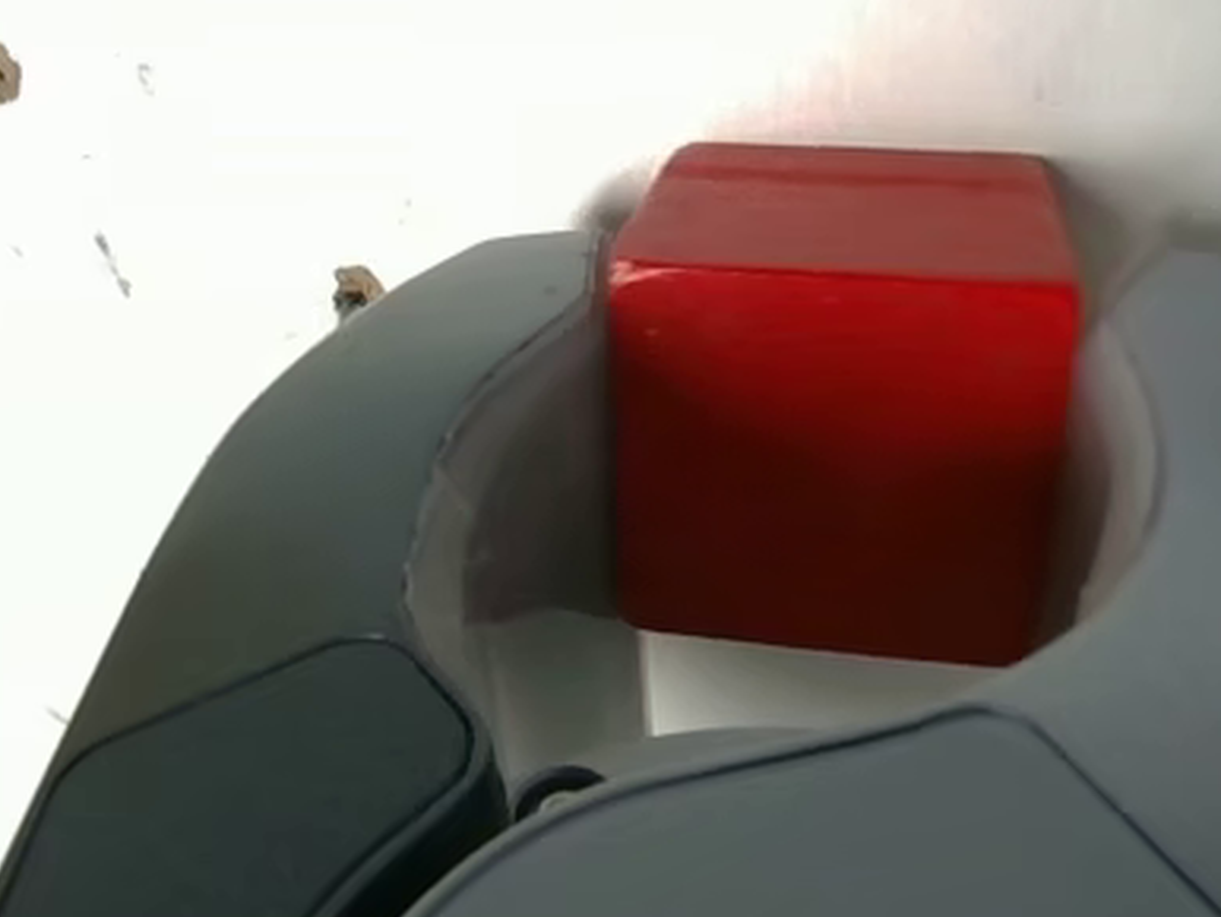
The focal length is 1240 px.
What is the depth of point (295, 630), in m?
0.076
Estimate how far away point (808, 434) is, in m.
0.109
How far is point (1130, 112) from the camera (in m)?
0.130
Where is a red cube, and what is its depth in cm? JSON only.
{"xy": [839, 406], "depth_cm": 10.7}
